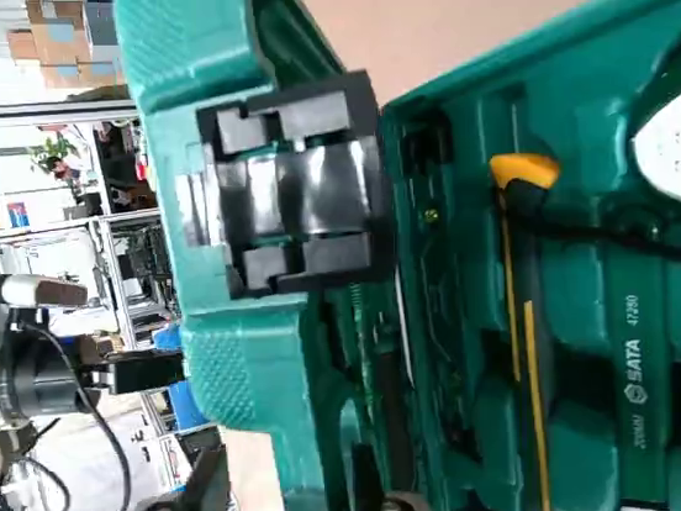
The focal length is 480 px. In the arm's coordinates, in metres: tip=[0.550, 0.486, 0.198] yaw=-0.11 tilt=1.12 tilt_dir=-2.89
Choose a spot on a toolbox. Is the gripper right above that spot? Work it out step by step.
Toolbox: pixel (453, 278)
Spot straight below the gripper: (612, 339)
Gap right in the picture ~ -0.110 m
Gap up in the picture ~ -0.011 m, after correcting for the viewing angle (in raw pixels, the point is above the landing spot)
Picture right, in the arm's axes = (cos(yaw), sin(yaw)) = (cos(-0.11), sin(-0.11)) = (0.994, -0.110)
Picture up, in the arm's axes = (-sin(yaw), cos(yaw)) = (0.110, 0.994)
Move = gap right * picture right + gap up * picture up = -0.110 * (0.994, -0.110) + (-0.011) * (0.110, 0.994) = (-0.111, 0.001) m
New position = tip + move = (0.550, 0.486) + (-0.111, 0.001) = (0.439, 0.487) m
Distance to move = sqrt((-0.111)**2 + 0.001**2) = 0.111 m
Lined up (within 0.02 m)? 0.111 >= 0.02, so no
